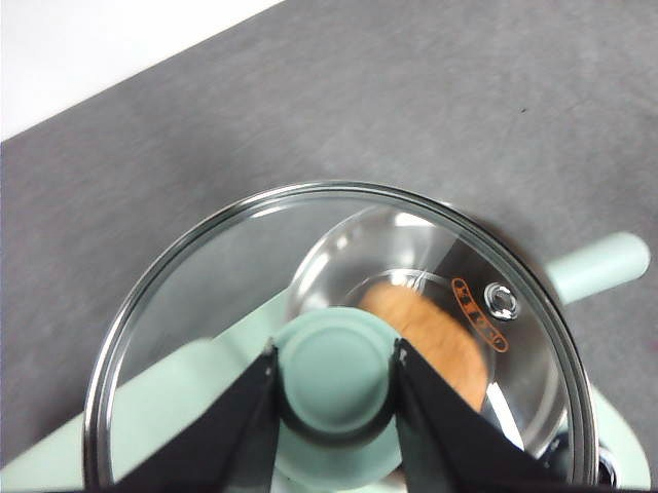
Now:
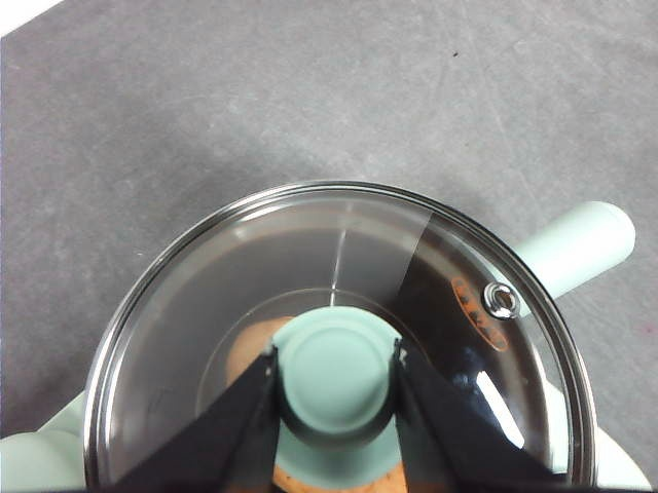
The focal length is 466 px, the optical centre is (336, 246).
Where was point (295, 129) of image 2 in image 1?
[389, 154]
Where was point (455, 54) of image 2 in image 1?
[523, 111]
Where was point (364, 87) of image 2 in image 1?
[447, 128]
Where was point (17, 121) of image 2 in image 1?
[178, 121]
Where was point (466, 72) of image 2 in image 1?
[530, 125]
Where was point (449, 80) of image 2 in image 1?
[516, 130]
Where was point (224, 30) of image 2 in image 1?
[340, 70]
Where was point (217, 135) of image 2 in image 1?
[328, 151]
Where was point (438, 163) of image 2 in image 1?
[501, 195]
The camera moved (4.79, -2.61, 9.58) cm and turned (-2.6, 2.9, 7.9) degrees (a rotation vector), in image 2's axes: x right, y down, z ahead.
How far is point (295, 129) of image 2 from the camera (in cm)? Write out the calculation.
In image 1: (389, 154)
Lens distortion: small
With the camera's turn undone = (389, 154) rotated by (2.6, -2.9, -7.9) degrees = (351, 127)
Shift in x = 351 - 295 = 56 px
Pixels from centre = 351 - 336 = 15 px
Depth = (focal length × move right - pixels from centre × move ahead) / shift = (466 × 4.79 - 15 × 9.58) / 56 = (2232.14 - 143.7) / 56 = 2088.44 / 56 = 37.3 cm
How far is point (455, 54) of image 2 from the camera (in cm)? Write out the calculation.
In image 1: (523, 111)
Lens distortion: small
With the camera's turn undone = (523, 111) rotated by (2.6, -2.9, -7.9) degrees = (477, 68)
Shift in x = 477 - 455 = 22 px
Pixels from centre = 477 - 336 = 141 px
Depth = (focal length × move right - pixels from centre × move ahead) / shift = (466 × 4.79 - 141 × 9.58) / 22 = (2232.14 - 1350.78) / 22 = 881.36 / 22 = 40.1 cm
